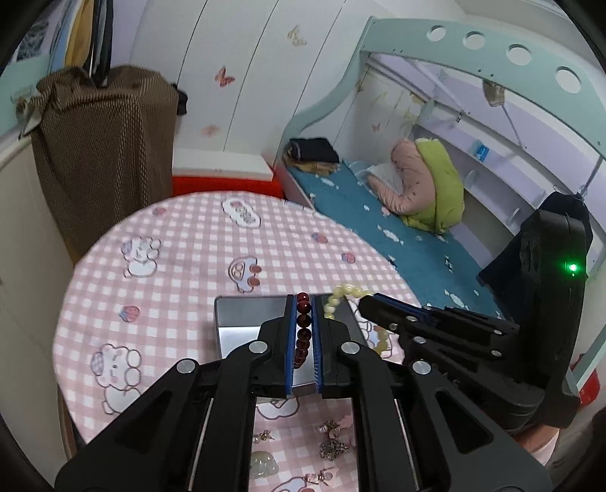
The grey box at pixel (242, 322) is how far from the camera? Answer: 0.244 meters
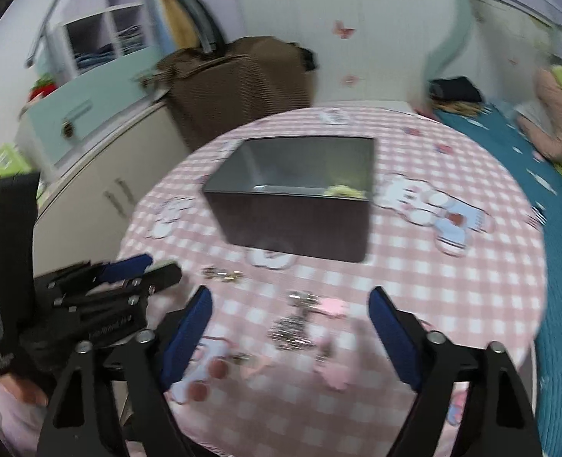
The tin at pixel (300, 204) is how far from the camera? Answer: 0.162 meters
